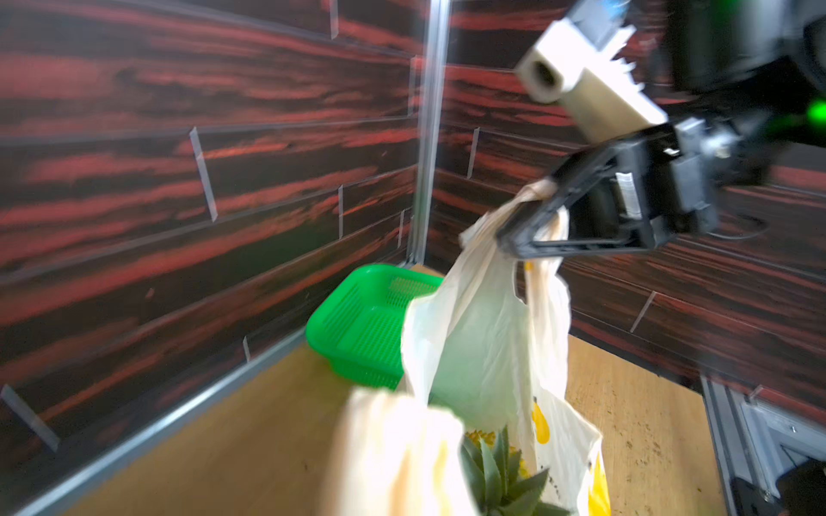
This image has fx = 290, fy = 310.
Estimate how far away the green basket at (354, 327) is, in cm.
56.8
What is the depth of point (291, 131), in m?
0.448
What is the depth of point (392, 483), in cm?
13.5
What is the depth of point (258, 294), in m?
0.500
